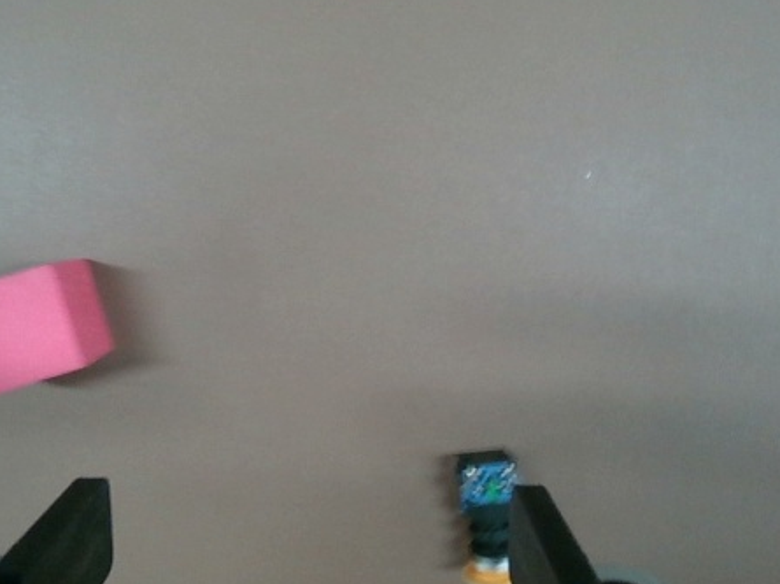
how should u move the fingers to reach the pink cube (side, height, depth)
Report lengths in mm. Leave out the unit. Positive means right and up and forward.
[-164, 12, 197]
